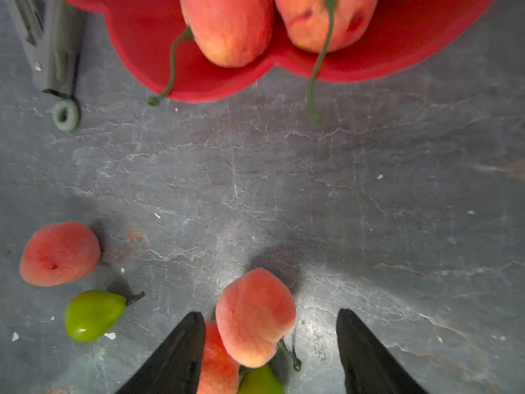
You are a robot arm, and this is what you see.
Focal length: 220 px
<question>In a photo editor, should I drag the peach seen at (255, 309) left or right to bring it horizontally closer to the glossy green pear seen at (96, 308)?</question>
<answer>left</answer>
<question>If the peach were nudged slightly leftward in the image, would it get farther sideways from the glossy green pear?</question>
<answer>no</answer>
